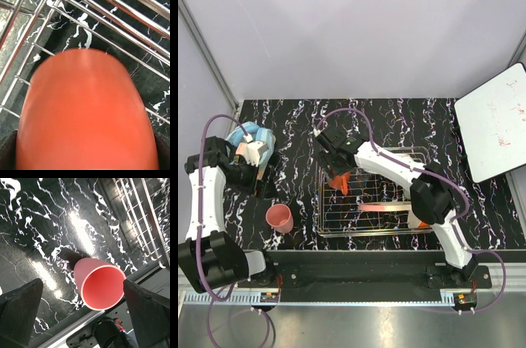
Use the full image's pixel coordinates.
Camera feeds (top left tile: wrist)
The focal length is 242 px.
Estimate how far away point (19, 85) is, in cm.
21.8
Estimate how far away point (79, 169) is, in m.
0.088
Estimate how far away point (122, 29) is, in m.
0.203
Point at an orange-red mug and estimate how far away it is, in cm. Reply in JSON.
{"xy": [85, 159], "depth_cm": 9.0}
